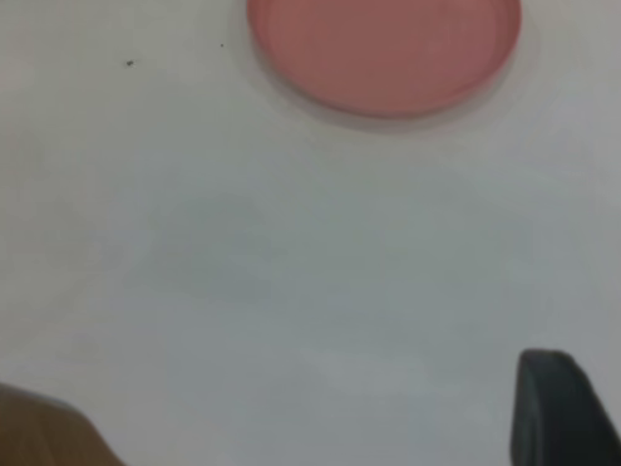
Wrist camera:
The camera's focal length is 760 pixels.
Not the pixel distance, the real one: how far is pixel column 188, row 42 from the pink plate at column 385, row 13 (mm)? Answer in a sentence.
As the crow flies, pixel column 188, row 42 to the pink plate at column 385, row 13 is 150 millimetres.
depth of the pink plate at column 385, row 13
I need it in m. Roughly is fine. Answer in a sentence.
Seen from the camera, the pink plate at column 385, row 13 lies at a depth of 0.58 metres.
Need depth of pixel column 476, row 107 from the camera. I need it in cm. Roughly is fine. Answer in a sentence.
The estimated depth of pixel column 476, row 107 from the camera is 54 centimetres.
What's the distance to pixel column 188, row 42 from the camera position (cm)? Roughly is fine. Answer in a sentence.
Pixel column 188, row 42 appears at a camera distance of 57 centimetres.
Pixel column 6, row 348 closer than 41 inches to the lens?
Yes.
